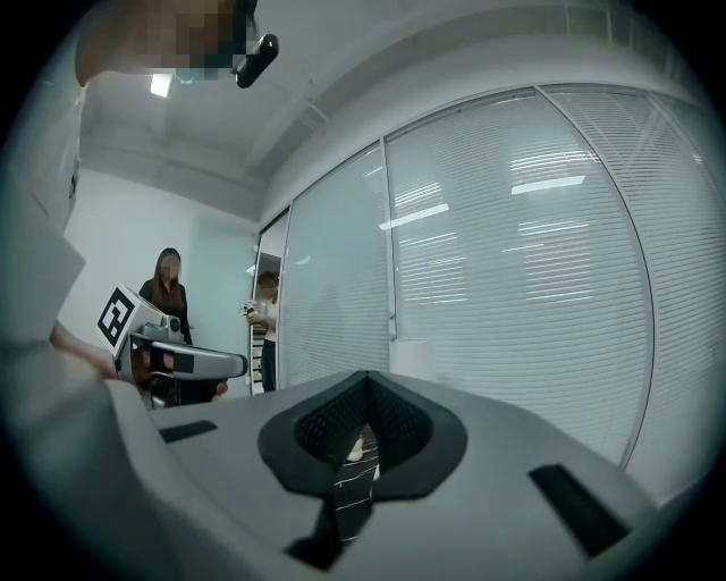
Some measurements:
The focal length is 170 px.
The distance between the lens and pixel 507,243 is 496 millimeters.
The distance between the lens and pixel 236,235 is 1864 millimeters.
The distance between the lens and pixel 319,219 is 1193 millimeters.
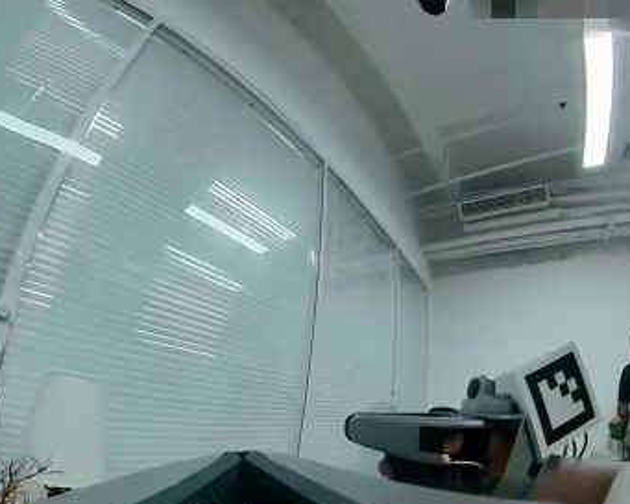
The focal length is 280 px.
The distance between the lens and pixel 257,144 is 1169 millimeters.
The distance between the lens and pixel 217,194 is 911 millimeters.
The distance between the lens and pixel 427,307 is 3039 millimeters.
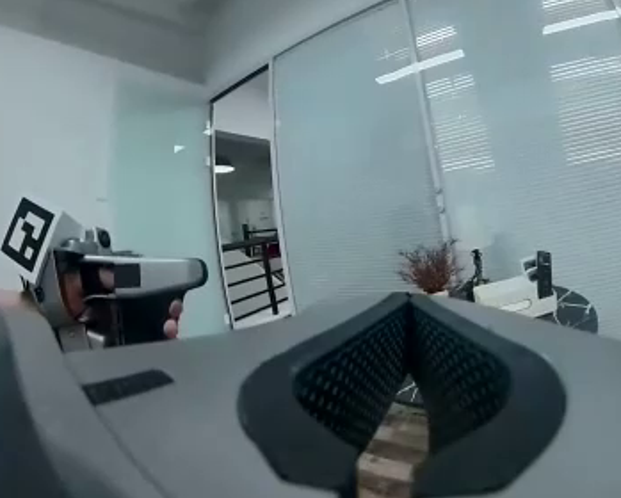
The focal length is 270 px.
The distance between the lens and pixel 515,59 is 722 millimeters.
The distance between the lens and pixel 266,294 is 3049 millimeters.
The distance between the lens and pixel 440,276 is 875 millimeters.
